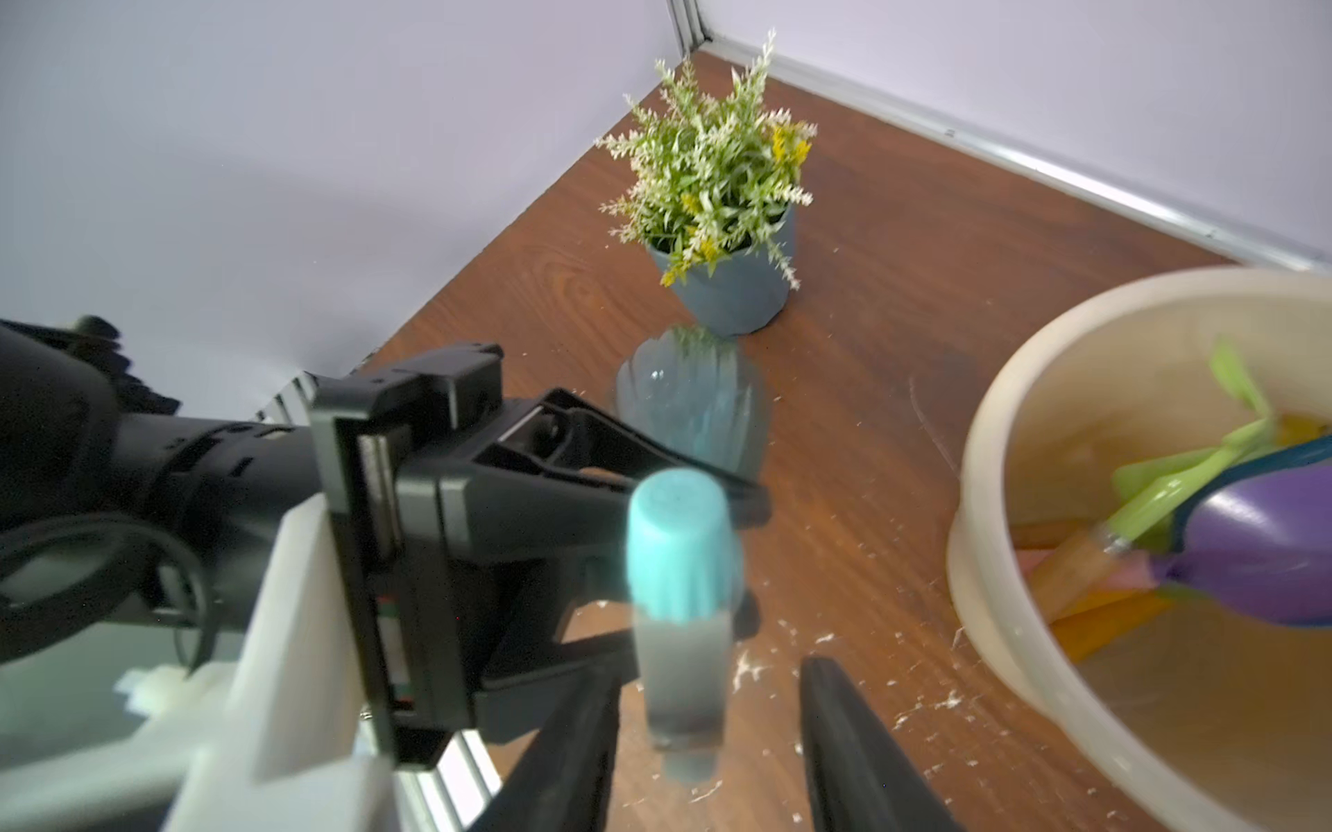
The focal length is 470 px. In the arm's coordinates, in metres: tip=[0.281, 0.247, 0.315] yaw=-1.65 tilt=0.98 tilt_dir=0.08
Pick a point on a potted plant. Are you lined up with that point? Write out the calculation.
Potted plant: at (714, 154)
Spot straight below the gripper: (780, 689)
Error right in the picture ~ -0.008 m
Error up in the picture ~ 0.306 m
Picture right, in the arm's axes = (cos(yaw), sin(yaw)) = (cos(-1.65), sin(-1.65)) = (-0.079, -0.997)
Picture up, in the arm's axes = (-sin(yaw), cos(yaw)) = (0.997, -0.079)
Move = error right * picture right + error up * picture up = -0.008 * (-0.079, -0.997) + 0.306 * (0.997, -0.079) = (0.306, -0.016) m
New position = tip + move = (0.281, 0.247) + (0.306, -0.016) = (0.587, 0.231) m
Length of the move = sqrt(0.306**2 + (-0.016)**2) = 0.306 m
Lined up (within 0.02 m)? 0.306 >= 0.02, so no
